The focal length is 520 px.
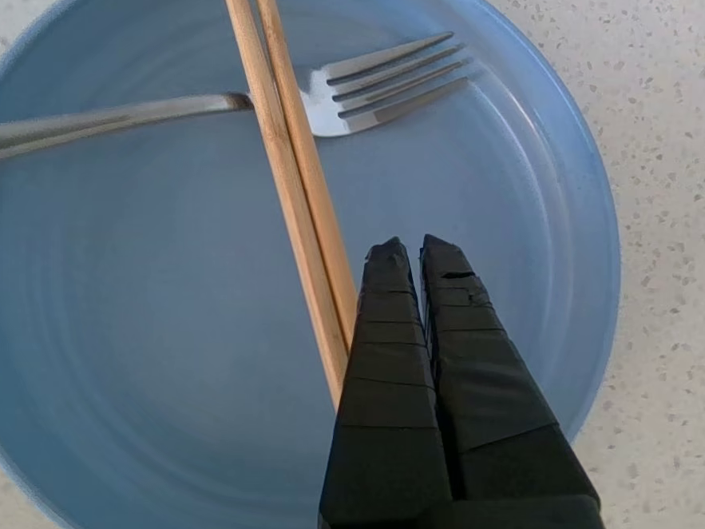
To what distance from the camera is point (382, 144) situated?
192 millimetres

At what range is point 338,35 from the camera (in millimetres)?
191

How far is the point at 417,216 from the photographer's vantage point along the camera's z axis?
18.9 centimetres

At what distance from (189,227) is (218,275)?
0.019 m

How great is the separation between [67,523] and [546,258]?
0.577 ft

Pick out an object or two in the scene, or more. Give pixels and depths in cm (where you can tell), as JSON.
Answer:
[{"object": "plate", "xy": [101, 369], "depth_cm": 16.8}, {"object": "chopsticks", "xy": [285, 145]}, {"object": "metal fork", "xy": [373, 89], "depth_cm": 19.2}]

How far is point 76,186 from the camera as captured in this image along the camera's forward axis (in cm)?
17.3

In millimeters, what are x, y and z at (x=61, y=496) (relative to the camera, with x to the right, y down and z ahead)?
(-84, 67, 150)

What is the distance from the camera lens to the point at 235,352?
176 millimetres

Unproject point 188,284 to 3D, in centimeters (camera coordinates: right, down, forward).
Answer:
(-5.6, 0.7, 17.8)

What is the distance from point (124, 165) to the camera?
178mm

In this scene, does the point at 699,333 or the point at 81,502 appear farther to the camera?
the point at 699,333

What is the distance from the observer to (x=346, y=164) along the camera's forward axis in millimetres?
191

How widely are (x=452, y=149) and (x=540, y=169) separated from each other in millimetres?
33

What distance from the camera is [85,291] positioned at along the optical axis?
0.558ft
